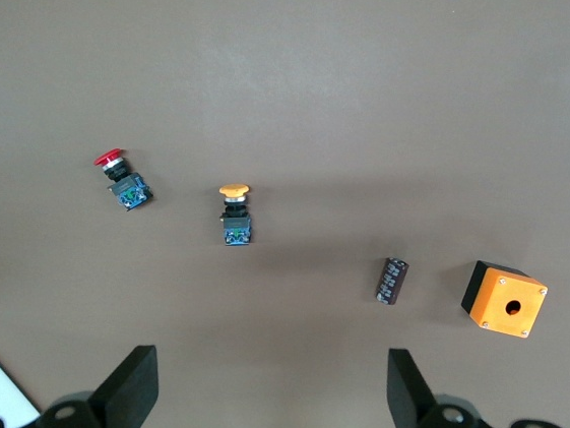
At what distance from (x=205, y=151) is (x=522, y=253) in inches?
18.92

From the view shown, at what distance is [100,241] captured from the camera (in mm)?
574

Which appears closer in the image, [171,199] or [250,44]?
[250,44]

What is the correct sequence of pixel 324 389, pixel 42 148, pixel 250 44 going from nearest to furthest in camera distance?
pixel 250 44, pixel 42 148, pixel 324 389

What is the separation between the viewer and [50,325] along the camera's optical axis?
605mm

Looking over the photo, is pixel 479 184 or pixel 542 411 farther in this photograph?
pixel 542 411

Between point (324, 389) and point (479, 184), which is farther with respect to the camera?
point (324, 389)

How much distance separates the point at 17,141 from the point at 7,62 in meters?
0.101

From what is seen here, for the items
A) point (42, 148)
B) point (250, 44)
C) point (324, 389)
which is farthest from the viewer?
point (324, 389)

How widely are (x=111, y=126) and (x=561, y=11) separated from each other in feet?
2.000

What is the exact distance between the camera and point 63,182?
55.6 cm

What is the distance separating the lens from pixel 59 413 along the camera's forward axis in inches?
4.55

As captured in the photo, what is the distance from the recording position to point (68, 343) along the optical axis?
611 mm

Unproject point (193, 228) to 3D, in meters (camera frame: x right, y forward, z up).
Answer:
(-0.130, 0.566, -0.020)

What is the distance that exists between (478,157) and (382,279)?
8.55 inches

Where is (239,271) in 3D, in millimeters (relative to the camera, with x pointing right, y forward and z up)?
(-66, 579, -85)

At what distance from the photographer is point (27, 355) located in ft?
2.024

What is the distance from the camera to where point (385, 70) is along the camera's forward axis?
51.1 centimetres

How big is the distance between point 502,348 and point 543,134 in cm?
32.8

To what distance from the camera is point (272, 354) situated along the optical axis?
1.992ft

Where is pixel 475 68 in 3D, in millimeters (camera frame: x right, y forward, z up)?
(252, 507, 193)

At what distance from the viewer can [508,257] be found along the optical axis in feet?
1.849

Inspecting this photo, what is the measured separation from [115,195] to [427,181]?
437 mm
